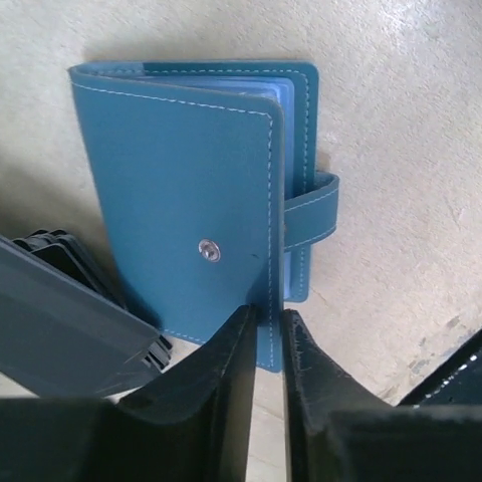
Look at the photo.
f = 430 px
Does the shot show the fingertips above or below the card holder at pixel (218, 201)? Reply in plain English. In the shot, the fingertips are below the card holder at pixel (218, 201).
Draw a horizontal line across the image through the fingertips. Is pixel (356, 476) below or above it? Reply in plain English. In the image, pixel (356, 476) is below the fingertips.
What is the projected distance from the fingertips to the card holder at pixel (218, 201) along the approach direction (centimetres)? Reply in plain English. 1.4 cm along the approach axis.
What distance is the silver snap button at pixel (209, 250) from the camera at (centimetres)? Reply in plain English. Estimated at 14.0 cm.
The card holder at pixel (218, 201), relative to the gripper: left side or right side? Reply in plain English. Left, as far as I can tell.
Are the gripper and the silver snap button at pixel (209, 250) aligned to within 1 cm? No.
